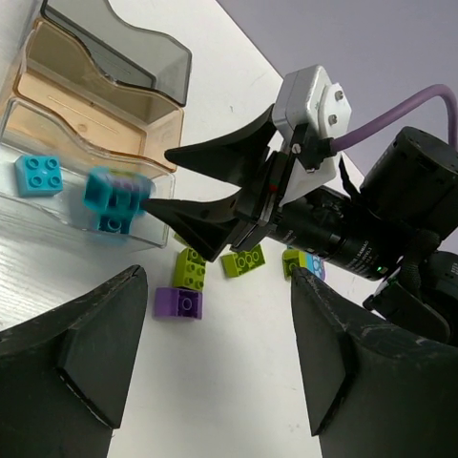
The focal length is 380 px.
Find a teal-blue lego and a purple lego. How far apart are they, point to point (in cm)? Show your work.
Teal-blue lego: at (38, 172), depth ~ 32.8 cm
Purple lego: at (176, 302), depth ~ 41.0 cm
Difference across the image ~ 17.0 cm
Depth difference = 41.0 - 32.8 = 8.2 cm
Straight-line distance = sqrt(difference across the image**2 + depth difference**2) = sqrt(17.0**2 + 8.2**2) = 18.9 cm
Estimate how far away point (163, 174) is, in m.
0.381
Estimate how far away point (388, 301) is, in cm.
27.2
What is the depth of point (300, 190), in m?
0.248
